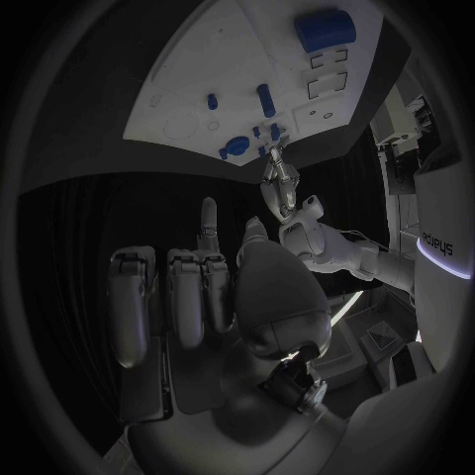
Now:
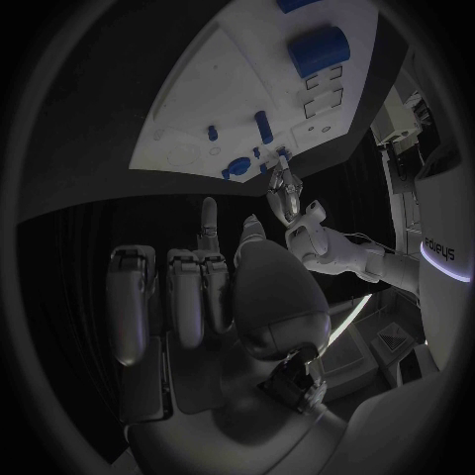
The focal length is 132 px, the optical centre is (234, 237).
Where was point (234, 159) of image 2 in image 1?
[232, 138]
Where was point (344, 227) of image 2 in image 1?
[340, 224]
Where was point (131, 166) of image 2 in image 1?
[125, 136]
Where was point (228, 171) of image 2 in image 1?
[225, 150]
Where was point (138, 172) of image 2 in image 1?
[132, 143]
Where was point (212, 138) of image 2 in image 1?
[212, 106]
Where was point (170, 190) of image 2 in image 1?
[165, 167]
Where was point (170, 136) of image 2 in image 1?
[168, 103]
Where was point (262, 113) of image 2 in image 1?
[265, 87]
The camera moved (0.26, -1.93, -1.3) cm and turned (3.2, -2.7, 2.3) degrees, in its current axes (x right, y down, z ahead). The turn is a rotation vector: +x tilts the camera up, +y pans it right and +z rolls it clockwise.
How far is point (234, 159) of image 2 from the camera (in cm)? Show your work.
Same point in image 1: (232, 138)
Lens distortion: too large to triangulate
Depth ≈ 30.2 cm
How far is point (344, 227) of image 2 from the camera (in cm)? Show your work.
Same point in image 1: (340, 224)
Lens distortion: too large to triangulate
Depth ≈ 102.4 cm
